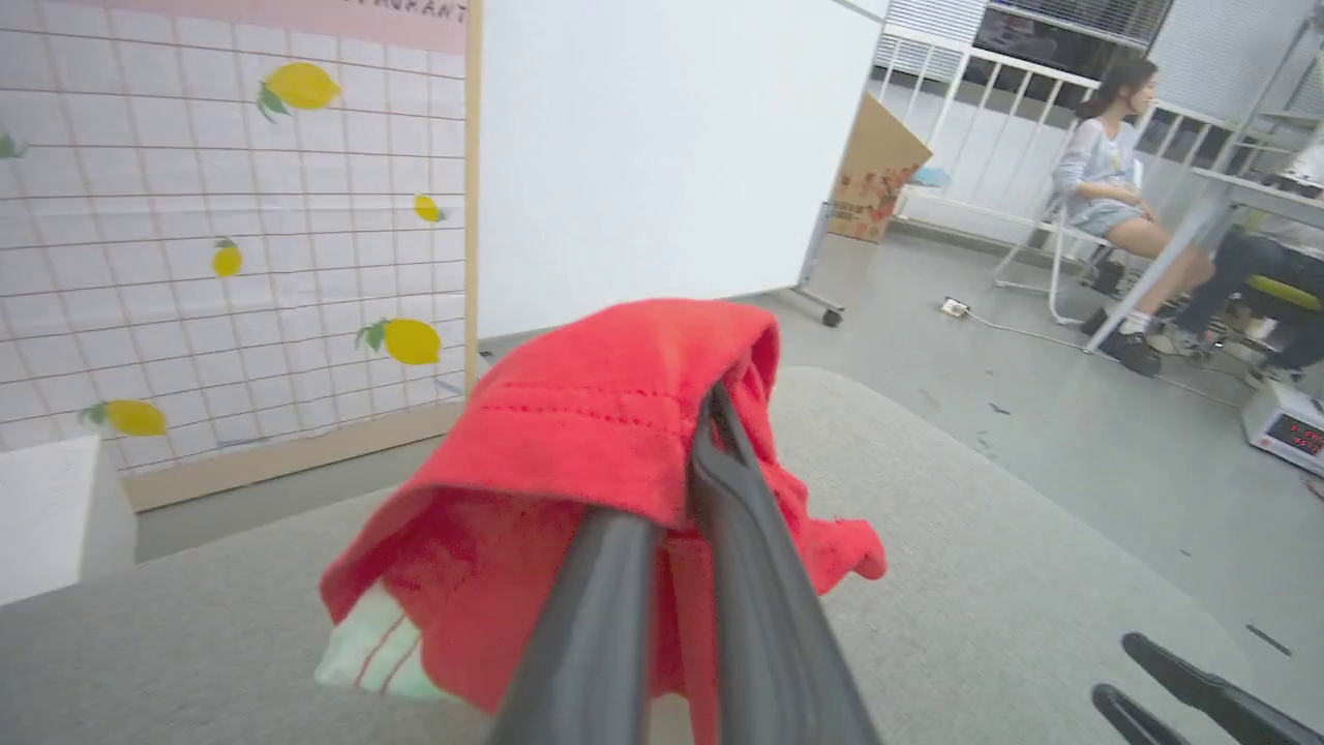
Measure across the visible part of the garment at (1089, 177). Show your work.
Actual size ≈ 33.5 cm
Endpoints: (1053, 179), (1133, 175)
Size in the image = √((1133 - 1053)² + (179 - 175)²) = 80 px
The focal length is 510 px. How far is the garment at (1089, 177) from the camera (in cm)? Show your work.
Distance = focal length × actual size / size in the image = 510 × 33.5 / 80 = 213.6 cm
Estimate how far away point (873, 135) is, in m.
2.59
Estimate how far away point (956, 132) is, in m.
3.12
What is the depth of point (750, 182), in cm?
131.8
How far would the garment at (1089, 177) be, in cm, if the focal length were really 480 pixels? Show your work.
Distance = focal length × actual size / size in the image = 480 × 33.5 / 80 = 201.0 cm
